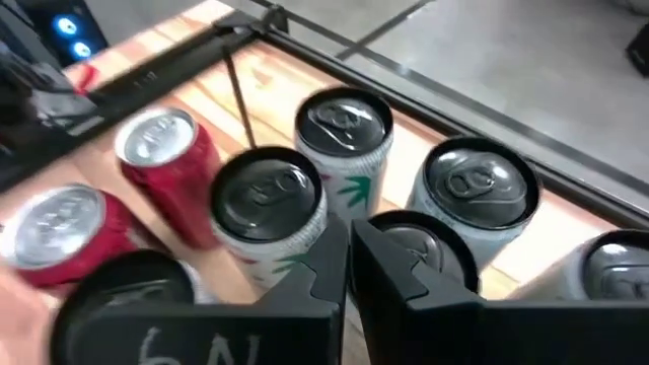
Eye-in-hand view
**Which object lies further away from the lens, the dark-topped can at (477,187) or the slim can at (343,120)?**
The slim can

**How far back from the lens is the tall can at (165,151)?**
Roughly 8.4 inches

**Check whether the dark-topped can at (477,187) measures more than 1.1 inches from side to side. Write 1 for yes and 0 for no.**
1

